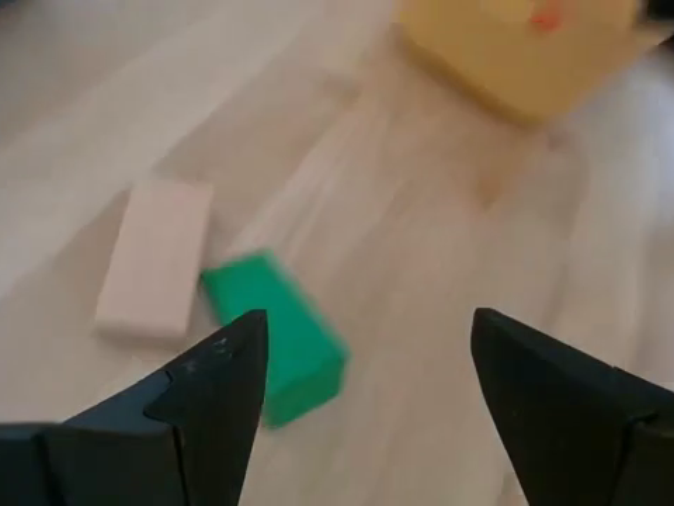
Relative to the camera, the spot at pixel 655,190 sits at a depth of 0.299 m.
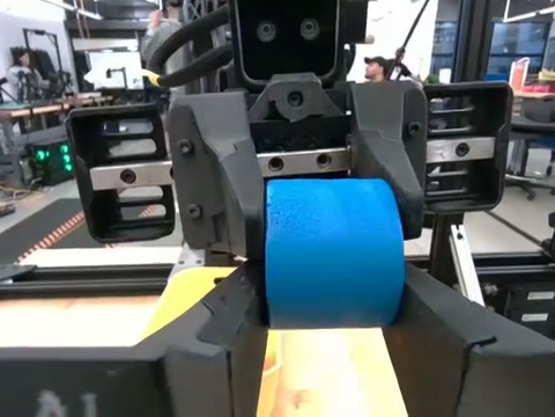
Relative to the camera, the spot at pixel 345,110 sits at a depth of 0.157 m.
